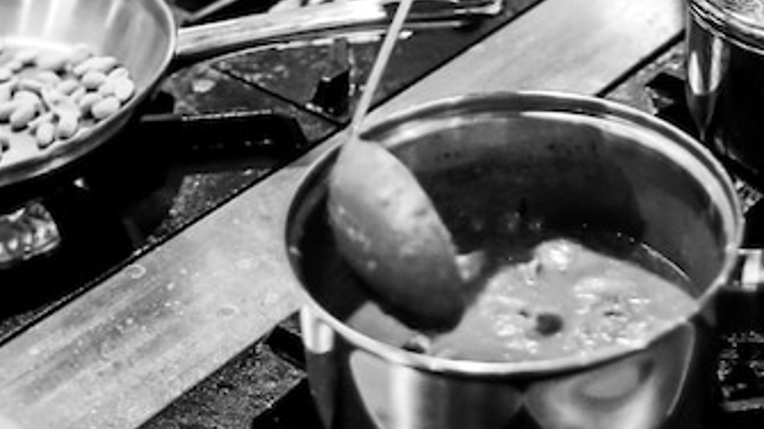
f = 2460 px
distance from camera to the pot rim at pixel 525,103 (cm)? Roughly 126.7 centimetres.
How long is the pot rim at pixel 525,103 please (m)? I make the pot rim at pixel 525,103 about 0.229 metres.
